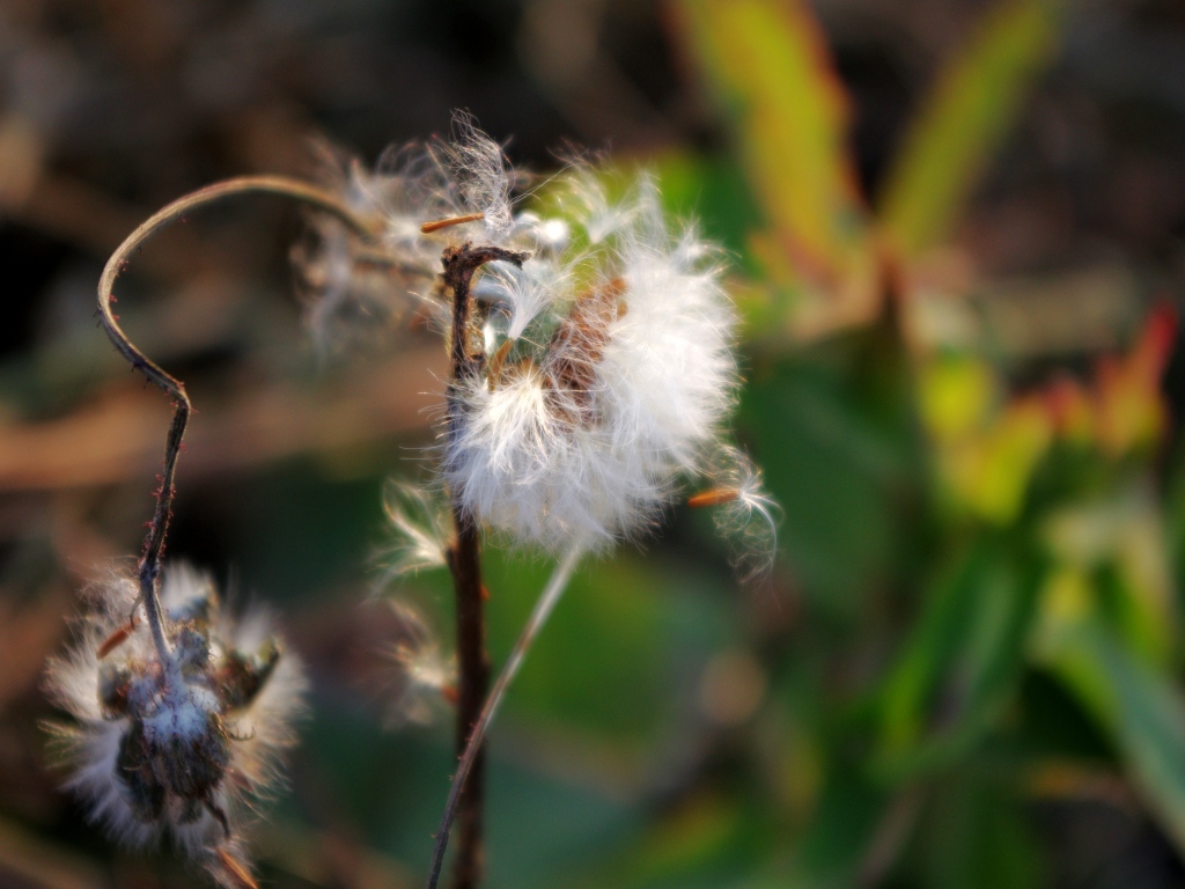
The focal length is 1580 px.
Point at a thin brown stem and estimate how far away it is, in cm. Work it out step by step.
Location: (174, 382)
Edges: (166, 677), (230, 179)
Apparent span = √((230 − 166)² + (677 − 179)²) = 502 px
Actual span ≈ 2.9 cm
Distance from the camera = focal length × actual span ÷ apparent span = 1580 × 2.9 ÷ 502 = 9.1 cm
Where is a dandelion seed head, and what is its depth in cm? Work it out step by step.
Location: (174, 714)
Edges: (166, 575), (226, 883)
Apparent span = √((226 − 166)² + (883 − 575)²) = 314 px
Actual span ≈ 2.0 cm
Distance from the camera = focal length × actual span ÷ apparent span = 1580 × 2.0 ÷ 314 = 10.1 cm
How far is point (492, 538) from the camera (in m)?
0.10
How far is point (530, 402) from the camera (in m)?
0.10
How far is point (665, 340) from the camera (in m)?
0.10
